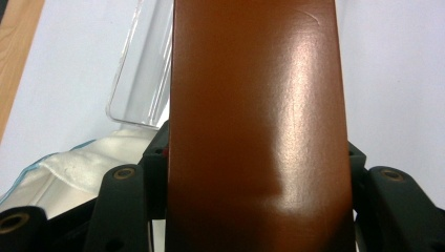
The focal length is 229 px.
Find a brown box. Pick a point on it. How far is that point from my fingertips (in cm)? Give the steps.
Where the fingertips would meet: at (242, 130), depth ≈ 11.2 cm
Brown box: at (257, 121), depth ≈ 7.2 cm
Forward = object depth - fingertip depth = 7.2 - 11.2 = -4.0 cm
Right of the fingertips ≈ 0.1 cm
Down from the fingertips ≈ -0.3 cm
Distance = √(forward² + right² + down²) = √((-4.0)² + 0.1² + (-0.3)²) = 4.0 cm
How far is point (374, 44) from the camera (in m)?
0.240
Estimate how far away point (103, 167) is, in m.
0.151
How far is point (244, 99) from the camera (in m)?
0.073
